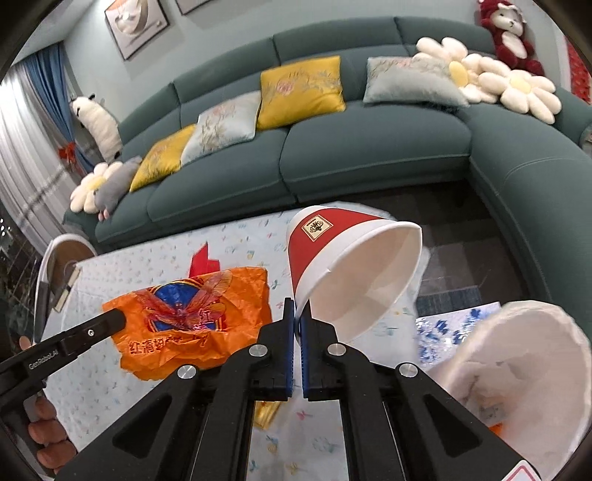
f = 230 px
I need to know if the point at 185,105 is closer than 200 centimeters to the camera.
yes
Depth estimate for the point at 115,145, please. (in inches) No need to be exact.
53
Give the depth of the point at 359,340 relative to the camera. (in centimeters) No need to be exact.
22
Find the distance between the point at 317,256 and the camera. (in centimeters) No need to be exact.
11
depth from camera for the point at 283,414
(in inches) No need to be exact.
7
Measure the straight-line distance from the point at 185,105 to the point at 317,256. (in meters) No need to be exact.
1.56
